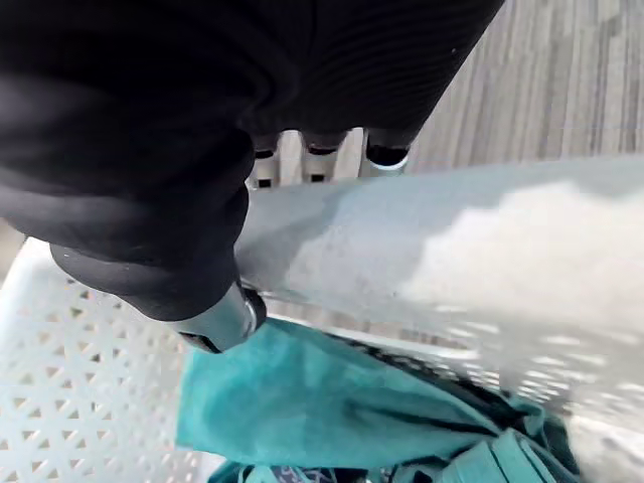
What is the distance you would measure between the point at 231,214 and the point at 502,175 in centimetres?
5.6

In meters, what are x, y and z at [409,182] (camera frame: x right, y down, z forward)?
(0.022, -0.017, 0.072)

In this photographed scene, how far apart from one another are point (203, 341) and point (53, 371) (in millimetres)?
90

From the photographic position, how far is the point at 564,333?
61 millimetres

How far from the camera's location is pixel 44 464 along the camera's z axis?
0.430ft

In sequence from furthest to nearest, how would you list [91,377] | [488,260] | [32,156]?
[91,377]
[488,260]
[32,156]

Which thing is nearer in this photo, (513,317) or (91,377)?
(513,317)

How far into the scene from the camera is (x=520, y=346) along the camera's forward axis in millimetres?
75

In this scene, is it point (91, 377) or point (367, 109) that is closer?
point (367, 109)

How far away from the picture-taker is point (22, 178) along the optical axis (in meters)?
0.04

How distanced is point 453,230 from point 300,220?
0.129 feet

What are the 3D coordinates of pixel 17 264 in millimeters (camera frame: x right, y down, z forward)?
(-109, 3, 111)

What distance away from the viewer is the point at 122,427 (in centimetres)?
16.1

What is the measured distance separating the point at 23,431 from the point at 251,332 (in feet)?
0.36

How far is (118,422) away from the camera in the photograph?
15.9cm

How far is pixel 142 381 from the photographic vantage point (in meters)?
0.17

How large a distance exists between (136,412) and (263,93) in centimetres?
18.5

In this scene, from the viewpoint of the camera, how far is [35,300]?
11.8cm

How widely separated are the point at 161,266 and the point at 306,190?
45 mm

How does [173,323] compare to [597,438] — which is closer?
[173,323]

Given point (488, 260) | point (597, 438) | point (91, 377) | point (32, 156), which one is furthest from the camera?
point (91, 377)

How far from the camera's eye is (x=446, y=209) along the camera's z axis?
2.49 inches

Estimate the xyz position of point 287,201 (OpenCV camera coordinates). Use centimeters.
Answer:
(-0.8, -1.6, 9.1)
